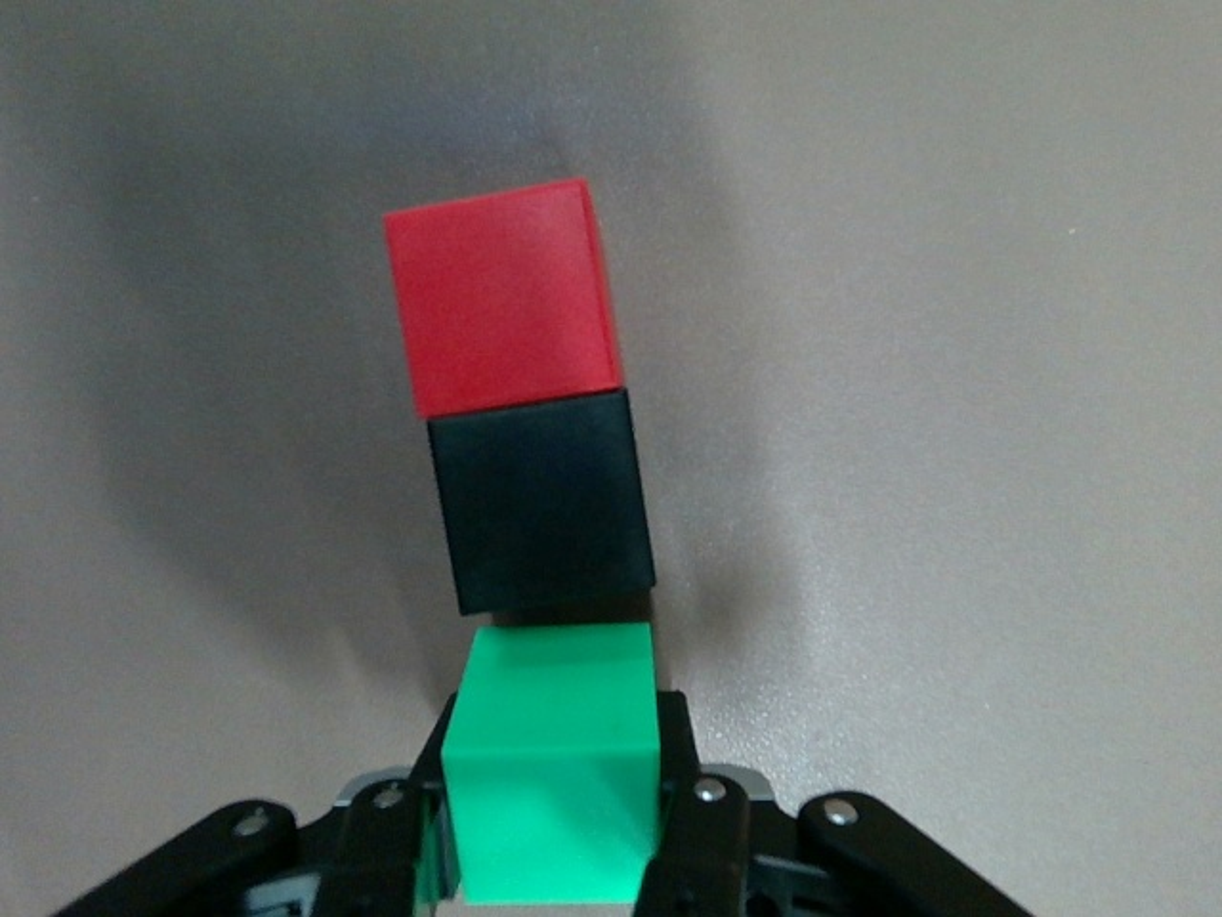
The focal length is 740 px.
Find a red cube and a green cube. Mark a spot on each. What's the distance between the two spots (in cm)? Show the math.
Red cube: pixel (505, 297), depth ≈ 12.2 cm
Green cube: pixel (558, 789), depth ≈ 11.3 cm
Difference across the image ≈ 7.8 cm
Depth difference = 12.2 − 11.3 = 0.9 cm
Distance = √(difference across the image² + depth difference²) = √(7.8² + 0.9²) = 7.9 cm
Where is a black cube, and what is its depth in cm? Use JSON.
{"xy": [545, 501], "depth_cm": 12.5}
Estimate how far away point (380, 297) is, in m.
0.156
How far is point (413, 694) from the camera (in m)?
0.161
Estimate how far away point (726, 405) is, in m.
0.157
